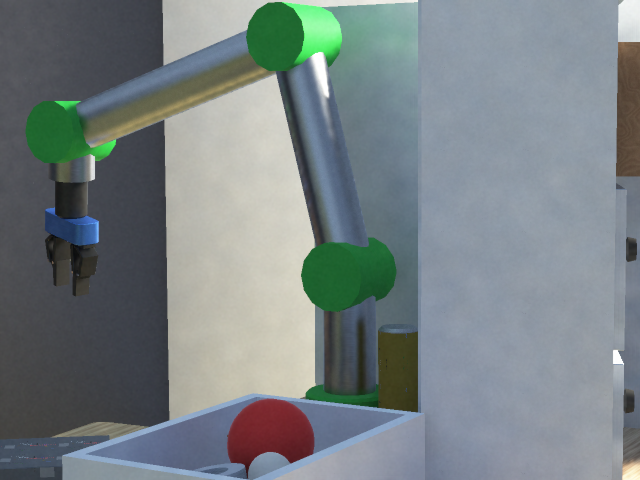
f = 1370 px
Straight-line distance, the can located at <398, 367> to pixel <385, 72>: 1.4ft.
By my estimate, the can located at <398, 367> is 5.8ft from the camera.
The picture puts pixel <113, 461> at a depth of 3.8ft.
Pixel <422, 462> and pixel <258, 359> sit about 12.0ft from each other.
